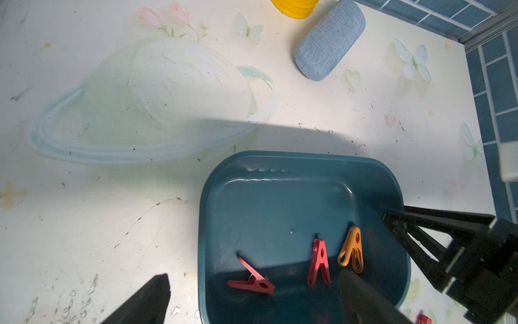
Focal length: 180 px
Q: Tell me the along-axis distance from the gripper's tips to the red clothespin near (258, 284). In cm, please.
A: Approx. 7.1 cm.
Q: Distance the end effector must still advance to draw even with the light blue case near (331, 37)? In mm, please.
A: Looks like 254 mm.
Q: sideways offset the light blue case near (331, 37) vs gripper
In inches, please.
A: 4.5 in to the right, roughly.
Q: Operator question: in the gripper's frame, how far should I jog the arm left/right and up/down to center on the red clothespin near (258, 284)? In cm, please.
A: The gripper should go 0.5 cm to the right and 11.4 cm down.
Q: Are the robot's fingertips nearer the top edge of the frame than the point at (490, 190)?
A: No.
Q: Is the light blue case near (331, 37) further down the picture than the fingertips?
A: No.
